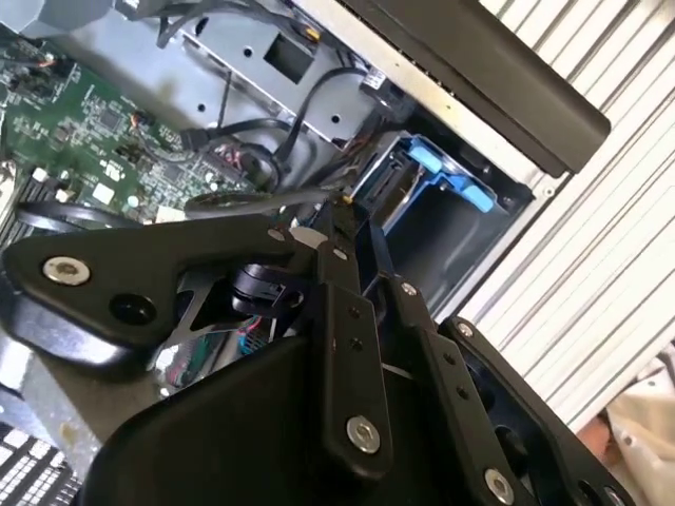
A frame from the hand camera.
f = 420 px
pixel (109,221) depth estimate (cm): 21.4
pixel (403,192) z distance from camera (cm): 20.5
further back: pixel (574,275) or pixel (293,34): pixel (574,275)
